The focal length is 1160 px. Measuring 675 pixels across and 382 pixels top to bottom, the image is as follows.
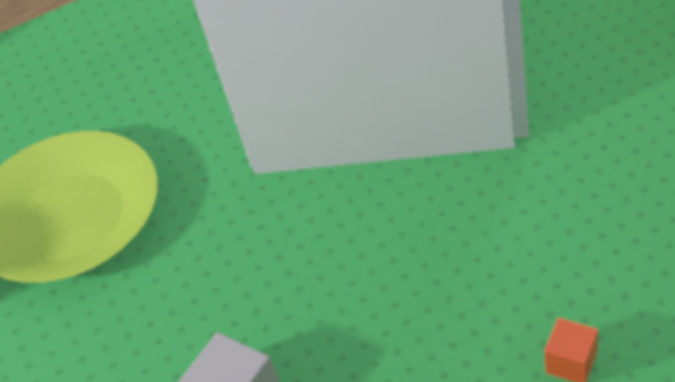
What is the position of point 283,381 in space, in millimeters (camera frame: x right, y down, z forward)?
(-42, 150, 938)

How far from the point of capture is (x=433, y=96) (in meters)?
1.000

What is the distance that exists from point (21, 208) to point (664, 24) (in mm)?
639

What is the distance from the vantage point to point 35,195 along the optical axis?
110.7 cm

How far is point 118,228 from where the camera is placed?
3.479ft

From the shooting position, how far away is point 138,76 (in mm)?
1195

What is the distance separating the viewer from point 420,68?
0.975 m

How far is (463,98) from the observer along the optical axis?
3.285 feet

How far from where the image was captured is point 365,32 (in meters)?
0.944

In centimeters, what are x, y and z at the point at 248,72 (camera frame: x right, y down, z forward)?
(-7.4, -10.0, 98.2)

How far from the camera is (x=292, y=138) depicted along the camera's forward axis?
3.430ft

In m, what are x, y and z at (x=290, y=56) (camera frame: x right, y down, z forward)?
(-0.039, -0.112, 0.966)

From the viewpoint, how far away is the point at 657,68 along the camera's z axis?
1.081 metres
